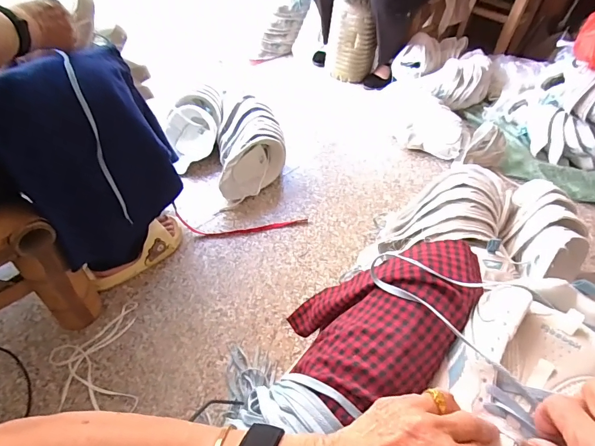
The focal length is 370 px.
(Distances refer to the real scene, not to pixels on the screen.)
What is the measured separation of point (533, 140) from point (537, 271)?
820 millimetres

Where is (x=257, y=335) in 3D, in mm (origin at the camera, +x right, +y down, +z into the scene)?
(-88, 245, 810)

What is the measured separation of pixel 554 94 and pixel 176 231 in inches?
49.05

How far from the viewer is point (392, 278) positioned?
0.394 meters

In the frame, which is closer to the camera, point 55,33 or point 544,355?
point 544,355

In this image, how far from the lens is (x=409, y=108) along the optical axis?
130.0 cm

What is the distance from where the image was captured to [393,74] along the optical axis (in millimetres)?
1467

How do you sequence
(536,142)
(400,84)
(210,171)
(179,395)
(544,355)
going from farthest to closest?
(400,84), (536,142), (210,171), (179,395), (544,355)

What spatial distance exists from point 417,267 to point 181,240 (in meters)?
0.707

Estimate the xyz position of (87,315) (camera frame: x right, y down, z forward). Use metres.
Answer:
(-0.442, 0.194, 0.780)

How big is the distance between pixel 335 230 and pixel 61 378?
0.699m

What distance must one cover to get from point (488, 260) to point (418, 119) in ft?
2.465

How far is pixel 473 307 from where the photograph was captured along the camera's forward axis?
14.82 inches

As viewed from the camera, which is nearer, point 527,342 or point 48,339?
point 527,342

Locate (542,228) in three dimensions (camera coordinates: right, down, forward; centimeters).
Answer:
(47.0, 1.0, 71.4)

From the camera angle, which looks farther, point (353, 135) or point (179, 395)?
point (353, 135)

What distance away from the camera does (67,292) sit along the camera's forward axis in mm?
713

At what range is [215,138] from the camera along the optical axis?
118.4 cm

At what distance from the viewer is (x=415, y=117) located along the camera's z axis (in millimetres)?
1266

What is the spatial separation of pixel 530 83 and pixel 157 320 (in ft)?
4.734

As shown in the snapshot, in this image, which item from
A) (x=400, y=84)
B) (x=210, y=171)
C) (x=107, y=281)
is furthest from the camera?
(x=400, y=84)

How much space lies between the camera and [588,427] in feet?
0.781

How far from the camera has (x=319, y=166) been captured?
118.4 centimetres
